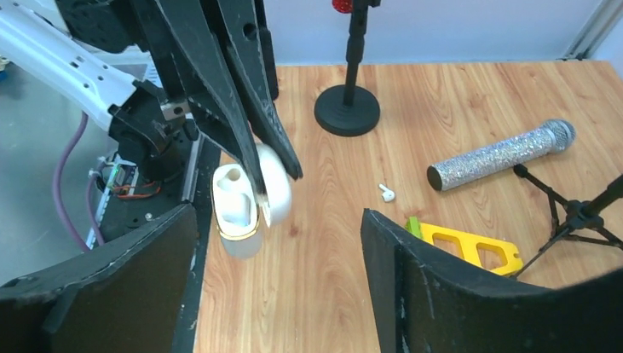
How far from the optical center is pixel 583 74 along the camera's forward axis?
2.248 ft

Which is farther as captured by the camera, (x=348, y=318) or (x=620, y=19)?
(x=620, y=19)

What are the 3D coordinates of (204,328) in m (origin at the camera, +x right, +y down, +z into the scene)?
(-0.125, 0.179, 0.425)

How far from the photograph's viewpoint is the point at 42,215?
50.1 centimetres

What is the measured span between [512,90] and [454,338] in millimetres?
702

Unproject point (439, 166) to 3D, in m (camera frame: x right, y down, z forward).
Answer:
(0.177, -0.014, 0.518)

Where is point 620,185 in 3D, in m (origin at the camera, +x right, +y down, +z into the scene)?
(0.316, 0.009, 0.389)

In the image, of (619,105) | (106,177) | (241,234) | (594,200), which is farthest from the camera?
(619,105)

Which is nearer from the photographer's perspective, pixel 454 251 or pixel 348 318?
pixel 348 318

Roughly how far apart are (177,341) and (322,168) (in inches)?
11.88

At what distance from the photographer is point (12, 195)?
51.8 cm

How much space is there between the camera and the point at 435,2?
2.180ft

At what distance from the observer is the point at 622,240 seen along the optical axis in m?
0.50

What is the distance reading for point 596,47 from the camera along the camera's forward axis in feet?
2.39

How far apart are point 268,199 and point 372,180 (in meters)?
0.38

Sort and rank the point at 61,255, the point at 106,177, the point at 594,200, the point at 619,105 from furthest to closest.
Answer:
the point at 619,105 > the point at 106,177 > the point at 61,255 > the point at 594,200

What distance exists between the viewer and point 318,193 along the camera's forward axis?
53.3cm

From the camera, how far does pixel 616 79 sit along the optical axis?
67.8 centimetres

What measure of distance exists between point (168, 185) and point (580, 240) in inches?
21.95

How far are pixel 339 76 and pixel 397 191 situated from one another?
0.849ft

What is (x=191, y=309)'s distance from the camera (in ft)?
1.45

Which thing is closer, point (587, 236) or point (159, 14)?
point (159, 14)

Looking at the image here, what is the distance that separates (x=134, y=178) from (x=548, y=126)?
620 mm
